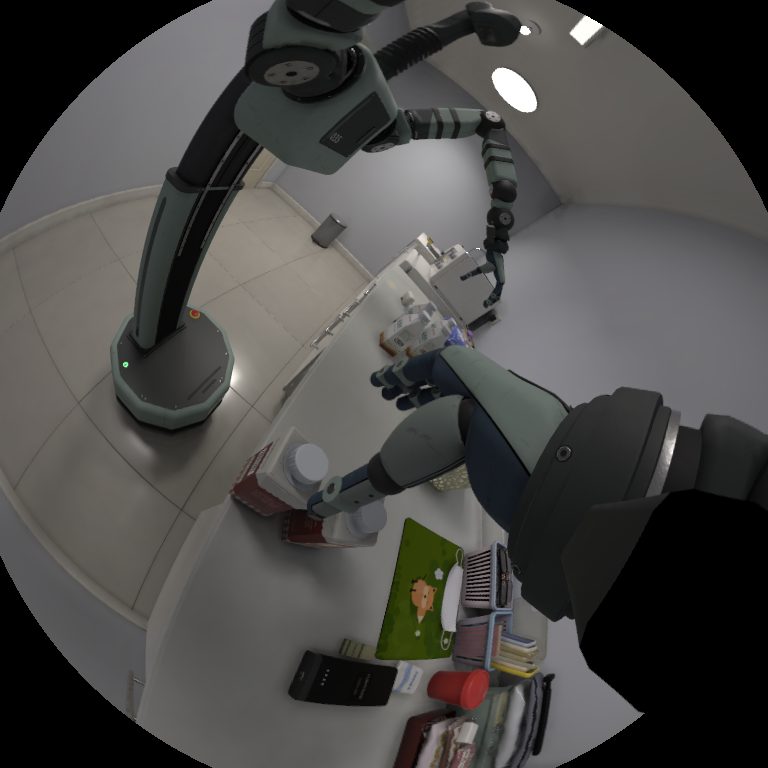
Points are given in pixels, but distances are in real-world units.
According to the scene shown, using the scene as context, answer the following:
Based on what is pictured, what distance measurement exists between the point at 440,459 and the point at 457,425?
0.013 metres

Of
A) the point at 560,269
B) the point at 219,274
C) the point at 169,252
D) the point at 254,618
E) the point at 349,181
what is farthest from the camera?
the point at 349,181

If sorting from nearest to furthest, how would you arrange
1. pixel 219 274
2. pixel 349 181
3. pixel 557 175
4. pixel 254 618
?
pixel 254 618
pixel 219 274
pixel 557 175
pixel 349 181

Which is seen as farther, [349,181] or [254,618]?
[349,181]

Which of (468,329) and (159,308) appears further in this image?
(468,329)

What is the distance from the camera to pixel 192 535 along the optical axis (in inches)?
19.22

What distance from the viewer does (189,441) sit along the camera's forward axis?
801 millimetres

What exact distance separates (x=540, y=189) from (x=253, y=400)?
329.0cm

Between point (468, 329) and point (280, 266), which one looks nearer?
point (468, 329)

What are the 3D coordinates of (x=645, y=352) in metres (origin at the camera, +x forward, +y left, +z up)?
(0.480, -0.810, 0.098)

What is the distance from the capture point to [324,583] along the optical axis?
0.241 m

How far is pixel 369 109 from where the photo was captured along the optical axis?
0.760 ft

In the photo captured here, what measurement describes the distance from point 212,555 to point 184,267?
0.699 meters

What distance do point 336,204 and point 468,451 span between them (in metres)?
3.167

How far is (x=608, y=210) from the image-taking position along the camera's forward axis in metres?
1.057

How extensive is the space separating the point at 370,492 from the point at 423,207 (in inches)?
116.38

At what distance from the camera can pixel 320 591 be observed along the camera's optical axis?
0.756 ft

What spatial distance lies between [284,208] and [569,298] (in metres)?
2.967

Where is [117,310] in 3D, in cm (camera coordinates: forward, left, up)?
(67.8, 125.5, 34.6)

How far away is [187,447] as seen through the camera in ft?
2.570

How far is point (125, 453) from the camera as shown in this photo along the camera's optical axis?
0.559m

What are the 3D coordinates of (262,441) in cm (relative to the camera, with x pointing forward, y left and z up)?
(29.7, 15.8, -7.5)

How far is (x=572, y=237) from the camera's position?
1.248 metres
